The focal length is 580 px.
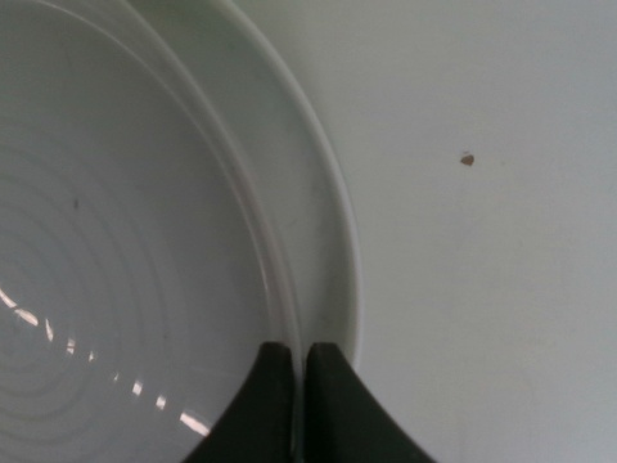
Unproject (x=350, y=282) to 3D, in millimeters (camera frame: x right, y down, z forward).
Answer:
(12, 15, 169)

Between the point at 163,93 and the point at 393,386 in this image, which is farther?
the point at 393,386

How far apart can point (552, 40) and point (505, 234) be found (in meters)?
0.051

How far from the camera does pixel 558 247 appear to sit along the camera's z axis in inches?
6.32

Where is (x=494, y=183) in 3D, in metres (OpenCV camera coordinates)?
(0.050, -0.013, 0.161)

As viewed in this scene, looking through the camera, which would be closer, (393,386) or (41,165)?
(41,165)

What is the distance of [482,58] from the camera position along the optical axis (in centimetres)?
15.5

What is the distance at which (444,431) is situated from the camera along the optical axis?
17.7 centimetres

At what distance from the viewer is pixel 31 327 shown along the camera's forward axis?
0.159 m

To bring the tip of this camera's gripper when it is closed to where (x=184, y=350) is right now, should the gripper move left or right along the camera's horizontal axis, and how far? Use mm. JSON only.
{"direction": "left", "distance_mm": 32}

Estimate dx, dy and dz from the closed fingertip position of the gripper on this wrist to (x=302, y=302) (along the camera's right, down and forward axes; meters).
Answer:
(0.000, -0.011, 0.051)

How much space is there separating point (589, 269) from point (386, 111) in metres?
0.068

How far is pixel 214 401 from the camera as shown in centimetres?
15.9

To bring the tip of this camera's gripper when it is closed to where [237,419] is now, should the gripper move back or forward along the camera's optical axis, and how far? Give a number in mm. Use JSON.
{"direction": "back", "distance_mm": 34}

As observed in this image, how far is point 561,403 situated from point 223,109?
0.411ft

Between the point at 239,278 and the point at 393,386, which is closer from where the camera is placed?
the point at 239,278

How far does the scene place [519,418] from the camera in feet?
0.563

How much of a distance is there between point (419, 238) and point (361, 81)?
0.154 ft

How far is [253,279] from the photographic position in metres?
0.158

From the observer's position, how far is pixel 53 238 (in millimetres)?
156

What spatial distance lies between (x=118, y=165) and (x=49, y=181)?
20mm

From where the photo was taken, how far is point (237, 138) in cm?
16.3

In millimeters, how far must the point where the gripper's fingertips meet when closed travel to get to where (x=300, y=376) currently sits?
37

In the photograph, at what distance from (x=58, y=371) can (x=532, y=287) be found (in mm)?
133

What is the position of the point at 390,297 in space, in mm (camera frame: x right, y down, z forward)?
(24, 19, 173)
